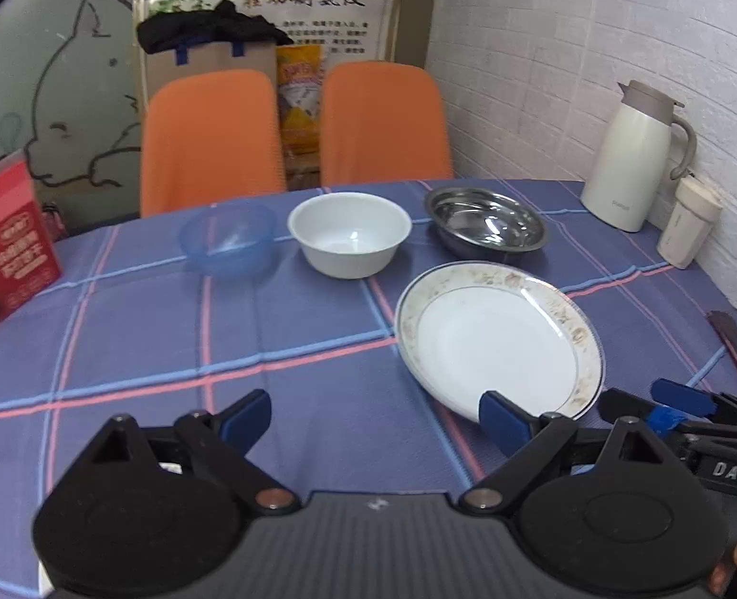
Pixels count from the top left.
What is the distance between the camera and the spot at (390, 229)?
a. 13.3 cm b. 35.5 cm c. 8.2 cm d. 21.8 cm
b. 35.5 cm
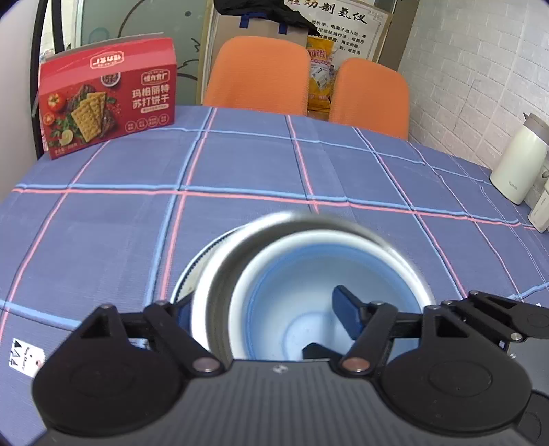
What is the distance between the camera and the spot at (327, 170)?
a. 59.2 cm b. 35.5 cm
b. 35.5 cm
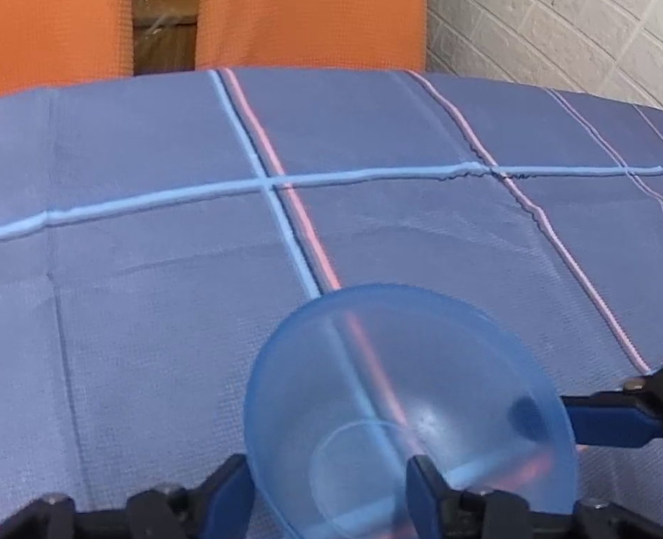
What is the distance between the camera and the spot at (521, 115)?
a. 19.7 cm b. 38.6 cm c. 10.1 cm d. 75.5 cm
b. 38.6 cm
